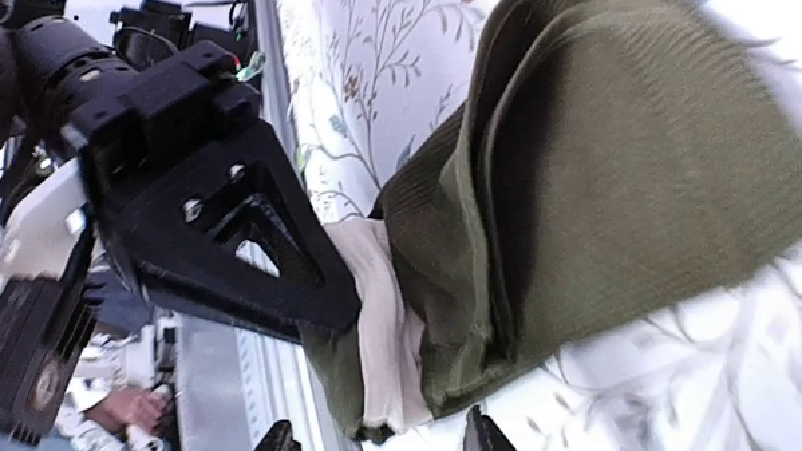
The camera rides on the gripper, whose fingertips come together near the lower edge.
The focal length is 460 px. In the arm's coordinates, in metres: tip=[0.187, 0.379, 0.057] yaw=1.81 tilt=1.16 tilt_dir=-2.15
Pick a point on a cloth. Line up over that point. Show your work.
Cloth: pixel (612, 177)
Spot straight below the gripper: (529, 407)
Error right in the picture ≈ 0.041 m
Error up in the picture ≈ 0.056 m
Picture right, in the arm's axes = (cos(yaw), sin(yaw)) = (cos(1.81), sin(1.81)) = (-0.237, 0.972)
Picture up, in the arm's axes = (-sin(yaw), cos(yaw)) = (-0.972, -0.237)
Move = error right × picture right + error up × picture up = 0.041 × (-0.237, 0.972) + 0.056 × (-0.972, -0.237) = (-0.064, 0.027) m
New position = tip + move = (0.187, 0.379) + (-0.064, 0.027) = (0.123, 0.406) m
Distance to move = √((-0.064)² + 0.027²) = 0.069 m
Lined up to begin with (within 0.02 m)? 0.069 ≥ 0.02, so no
